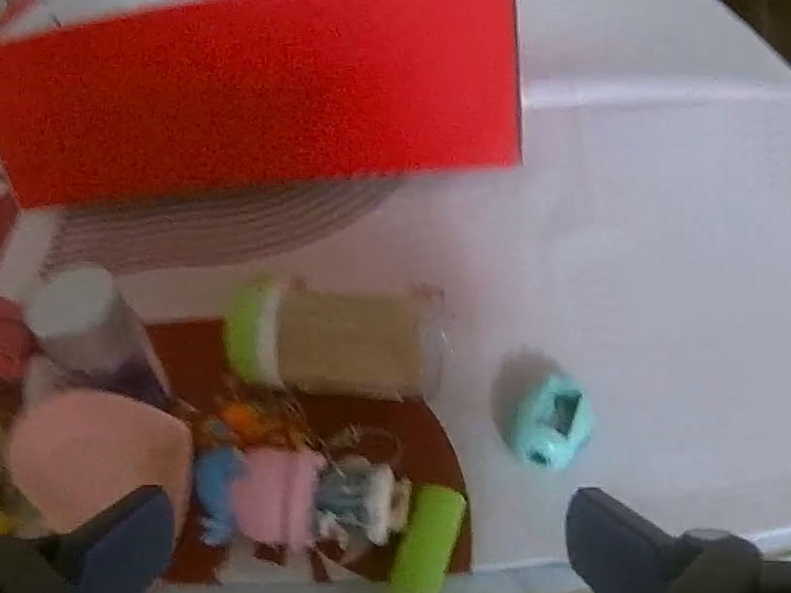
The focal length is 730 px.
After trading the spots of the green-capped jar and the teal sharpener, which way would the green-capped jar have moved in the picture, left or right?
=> Right.
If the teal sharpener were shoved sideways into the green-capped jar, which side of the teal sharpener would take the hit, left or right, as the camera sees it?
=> Left.
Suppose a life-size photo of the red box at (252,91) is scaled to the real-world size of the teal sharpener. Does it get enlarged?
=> No.
